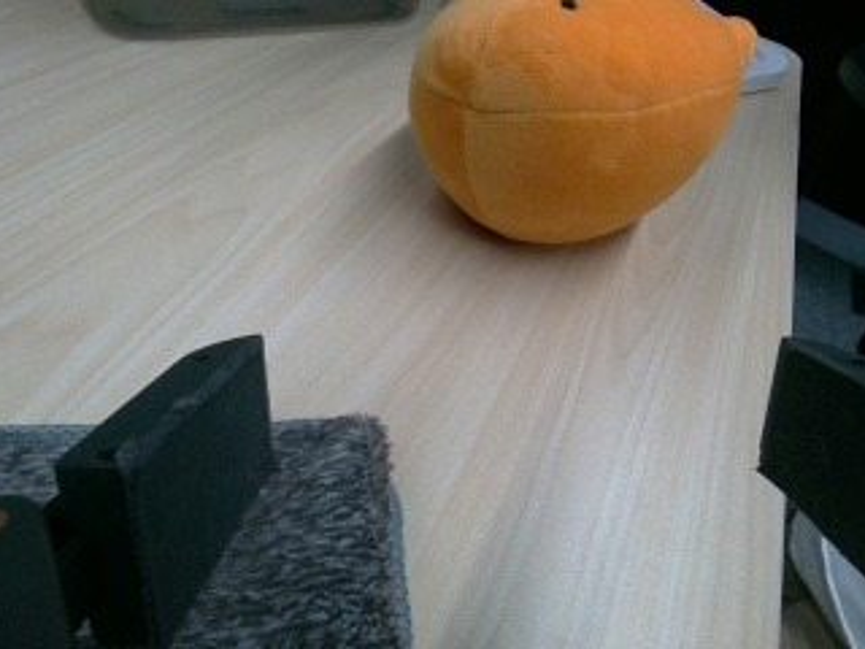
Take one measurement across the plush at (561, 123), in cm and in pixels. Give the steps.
Real size ≈ 12.1 cm
Endpoints: (412, 123), (728, 123)
Apparent size = 728 - 412 = 316 px
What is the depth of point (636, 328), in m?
0.245
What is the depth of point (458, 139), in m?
0.210
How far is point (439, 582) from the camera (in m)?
0.163
